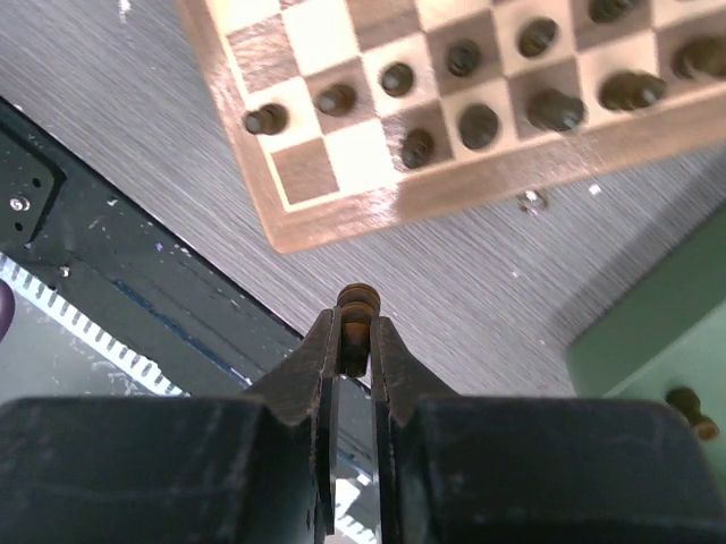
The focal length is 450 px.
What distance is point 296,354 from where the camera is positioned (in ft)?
0.34

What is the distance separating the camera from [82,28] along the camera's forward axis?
9.96 inches

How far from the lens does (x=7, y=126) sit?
28.3 centimetres

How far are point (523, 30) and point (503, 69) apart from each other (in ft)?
0.06

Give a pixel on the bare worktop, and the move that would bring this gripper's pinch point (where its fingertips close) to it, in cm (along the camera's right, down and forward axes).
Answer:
(477, 283), offset (7.0, -1.0, 11.8)

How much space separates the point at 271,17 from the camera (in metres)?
0.21

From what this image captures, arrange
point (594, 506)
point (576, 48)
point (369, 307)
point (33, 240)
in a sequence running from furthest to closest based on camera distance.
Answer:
point (33, 240) → point (576, 48) → point (369, 307) → point (594, 506)

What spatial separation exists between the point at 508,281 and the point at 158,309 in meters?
0.24

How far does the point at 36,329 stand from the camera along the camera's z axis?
1.142 ft

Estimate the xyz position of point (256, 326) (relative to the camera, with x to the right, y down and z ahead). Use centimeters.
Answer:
(-7.5, 3.9, 30.9)

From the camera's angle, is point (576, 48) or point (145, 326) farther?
point (145, 326)

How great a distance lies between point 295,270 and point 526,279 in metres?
0.14

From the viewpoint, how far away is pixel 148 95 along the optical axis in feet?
0.86

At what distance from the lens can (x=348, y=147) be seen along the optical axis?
8.88 inches

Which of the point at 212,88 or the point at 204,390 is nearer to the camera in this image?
the point at 212,88

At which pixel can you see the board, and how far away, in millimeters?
(342, 222), 242 millimeters

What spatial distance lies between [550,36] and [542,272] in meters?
0.13

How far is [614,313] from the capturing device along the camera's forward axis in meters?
0.25

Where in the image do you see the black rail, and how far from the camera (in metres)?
(102, 296), 0.321 metres

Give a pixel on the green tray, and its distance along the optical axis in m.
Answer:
(635, 328), 0.226 m

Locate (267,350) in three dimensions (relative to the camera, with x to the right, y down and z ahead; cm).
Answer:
(-6.9, 5.6, 31.4)
